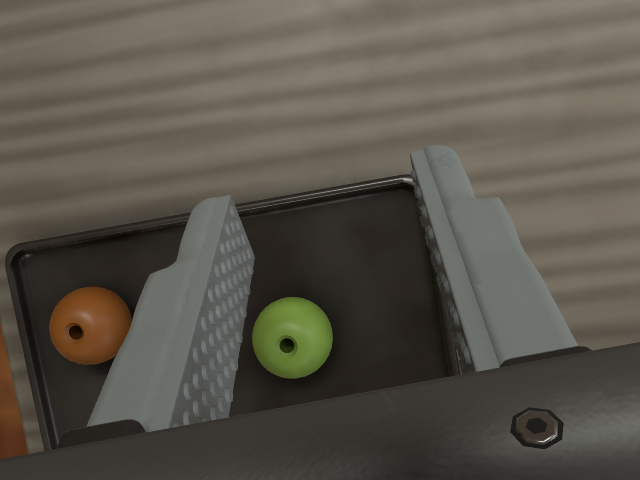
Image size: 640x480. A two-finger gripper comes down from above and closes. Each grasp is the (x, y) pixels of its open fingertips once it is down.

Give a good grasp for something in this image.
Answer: [[244, 294], [351, 367]]

